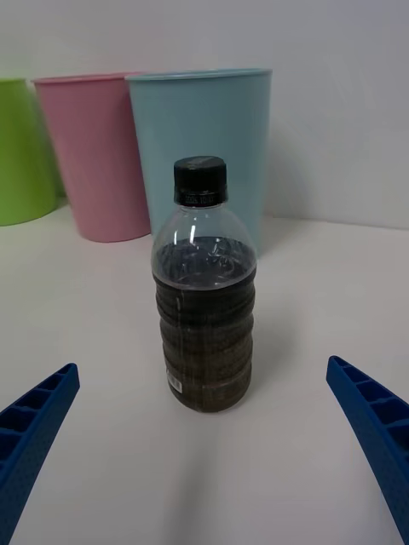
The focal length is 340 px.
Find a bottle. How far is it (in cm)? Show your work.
Location: (205, 289)
Endpoints: (156, 284), (254, 284)
Span in the image = 254 − 156 = 98 px
Real span ≈ 6.2 cm
Distance from the camera = focal length × real span / span in the image = 340 × 6.2 / 98 = 21.5 cm
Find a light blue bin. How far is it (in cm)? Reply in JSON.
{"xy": [205, 144], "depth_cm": 34.1}
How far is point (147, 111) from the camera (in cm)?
33.8
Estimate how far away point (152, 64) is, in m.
0.51
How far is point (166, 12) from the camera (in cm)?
46.6
